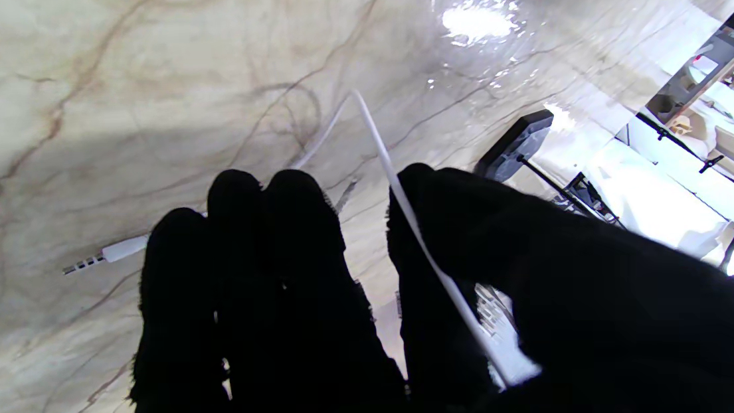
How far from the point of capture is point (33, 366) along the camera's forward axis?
15.9 cm

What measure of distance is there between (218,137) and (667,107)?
7.316ft

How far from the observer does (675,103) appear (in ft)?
5.74

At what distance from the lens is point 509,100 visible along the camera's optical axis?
28.1cm

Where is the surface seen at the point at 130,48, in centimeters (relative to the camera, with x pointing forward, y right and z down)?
(9.6, -6.3, -4.2)

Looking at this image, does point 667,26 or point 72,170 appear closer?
point 72,170

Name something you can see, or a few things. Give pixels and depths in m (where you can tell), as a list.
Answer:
- plug (109, 253): 0.141 m
- white cable (427, 251)

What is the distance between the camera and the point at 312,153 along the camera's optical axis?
6.96 inches

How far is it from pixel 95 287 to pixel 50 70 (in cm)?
9.8

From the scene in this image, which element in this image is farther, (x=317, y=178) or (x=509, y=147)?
(x=509, y=147)

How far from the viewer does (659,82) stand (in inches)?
25.10

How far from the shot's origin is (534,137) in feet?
1.15

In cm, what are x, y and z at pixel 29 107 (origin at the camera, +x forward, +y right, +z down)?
(9.0, -8.6, -2.5)

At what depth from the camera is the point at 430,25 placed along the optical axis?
165mm

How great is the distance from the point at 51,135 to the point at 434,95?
0.17m

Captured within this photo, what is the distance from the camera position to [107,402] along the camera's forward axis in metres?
0.23

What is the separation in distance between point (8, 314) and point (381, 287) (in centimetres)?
37.0

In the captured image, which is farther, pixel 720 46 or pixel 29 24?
pixel 720 46
